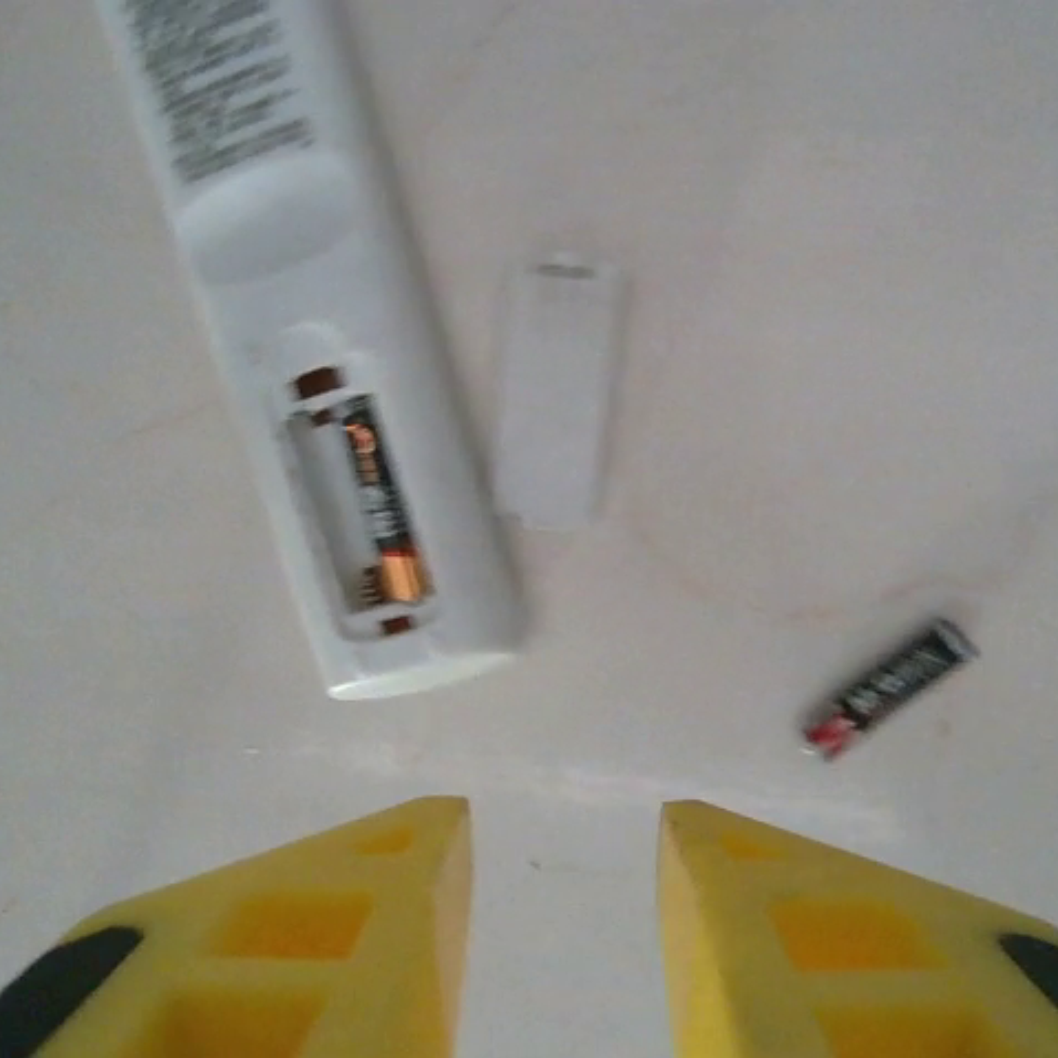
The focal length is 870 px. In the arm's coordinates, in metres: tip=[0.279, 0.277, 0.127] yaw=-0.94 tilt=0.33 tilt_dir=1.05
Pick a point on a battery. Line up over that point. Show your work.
Battery: pixel (939, 650)
Where the gripper would land: (631, 594)
Offset right in the image ~ 0.069 m
Offset up in the image ~ -0.009 m
Image right, in the arm's axes = (cos(yaw), sin(yaw)) = (cos(-0.94), sin(-0.94)) = (0.590, -0.808)
Image up, in the arm's axes = (-sin(yaw), cos(yaw)) = (0.808, 0.590)
Move = offset right * image right + offset up * image up = 0.069 * (0.590, -0.808) + (-0.009) * (0.808, 0.590) = (0.033, -0.061) m
New position = tip + move = (0.279, 0.277) + (0.033, -0.061) = (0.312, 0.216) m
Distance to move = sqrt(0.033**2 + (-0.061)**2) = 0.069 m
Lined up before the move (within 0.02 m)? 0.069 >= 0.02, so no
